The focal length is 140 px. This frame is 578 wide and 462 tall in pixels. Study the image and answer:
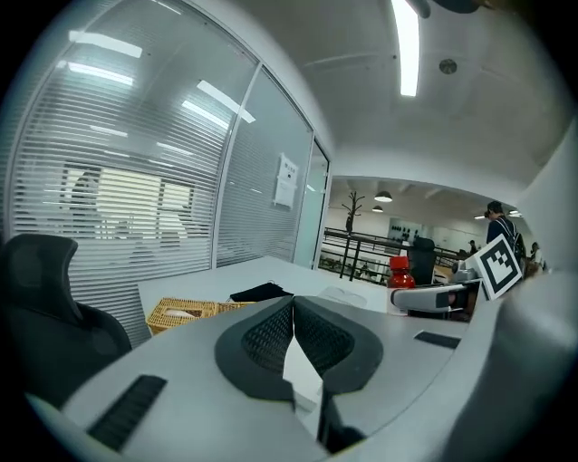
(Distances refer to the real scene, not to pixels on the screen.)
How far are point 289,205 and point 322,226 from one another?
1265mm

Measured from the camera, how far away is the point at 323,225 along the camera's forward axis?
8.179ft

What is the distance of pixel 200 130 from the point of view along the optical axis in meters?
0.55

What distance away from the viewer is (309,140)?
1.54 metres

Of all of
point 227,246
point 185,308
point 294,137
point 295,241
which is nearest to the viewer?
point 185,308

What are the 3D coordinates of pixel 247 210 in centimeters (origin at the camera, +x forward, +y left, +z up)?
(95.9, 29.7, 14.7)

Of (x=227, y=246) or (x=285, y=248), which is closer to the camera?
(x=227, y=246)

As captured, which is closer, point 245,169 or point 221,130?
point 221,130

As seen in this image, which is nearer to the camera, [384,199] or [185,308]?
[185,308]

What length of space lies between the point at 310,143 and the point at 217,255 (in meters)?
1.65

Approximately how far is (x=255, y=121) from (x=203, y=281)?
1.08 metres

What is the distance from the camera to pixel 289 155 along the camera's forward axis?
1.25 m

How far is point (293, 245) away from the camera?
164.0 cm

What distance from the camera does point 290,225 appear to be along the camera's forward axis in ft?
4.92

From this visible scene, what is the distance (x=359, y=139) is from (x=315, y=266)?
8.671 ft

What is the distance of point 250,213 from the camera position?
3.235ft

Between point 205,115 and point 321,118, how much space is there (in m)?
1.81

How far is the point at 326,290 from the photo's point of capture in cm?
57.1

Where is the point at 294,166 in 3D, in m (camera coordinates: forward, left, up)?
(1.335, -0.060, 0.671)

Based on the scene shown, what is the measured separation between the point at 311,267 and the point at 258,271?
5.813 ft

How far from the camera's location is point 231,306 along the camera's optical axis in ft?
1.25

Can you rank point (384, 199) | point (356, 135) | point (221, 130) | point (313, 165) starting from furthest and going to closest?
point (384, 199)
point (356, 135)
point (313, 165)
point (221, 130)

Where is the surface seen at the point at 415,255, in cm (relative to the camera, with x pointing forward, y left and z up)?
(142.6, -168.4, -33.6)
